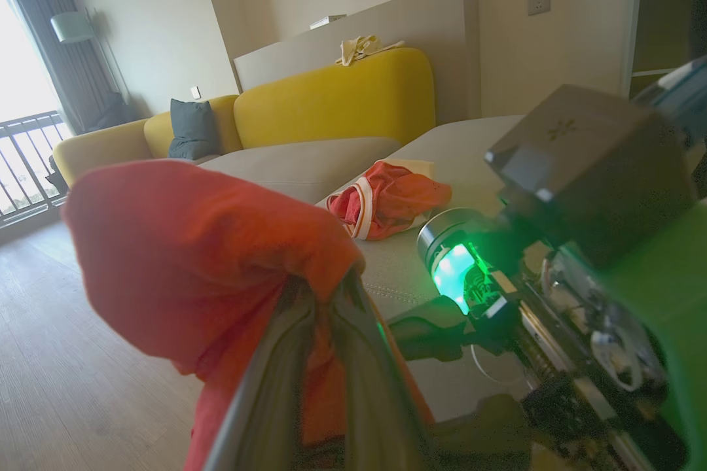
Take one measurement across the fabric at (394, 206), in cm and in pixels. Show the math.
Real size ≈ 11.9 cm
Edges: (368, 170), (411, 228)
Apparent size = √((411 − 368)² + (228 − 170)²) = 72 px
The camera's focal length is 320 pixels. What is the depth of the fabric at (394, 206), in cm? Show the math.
Depth = focal length × real size / apparent size = 320 × 11.9 / 72 = 52.9 cm
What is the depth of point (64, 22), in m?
2.543
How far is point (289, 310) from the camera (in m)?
0.080
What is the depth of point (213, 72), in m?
2.251
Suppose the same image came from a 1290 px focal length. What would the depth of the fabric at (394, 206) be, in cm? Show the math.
Depth = focal length × real size / apparent size = 1290 × 11.9 / 72 = 213.2 cm
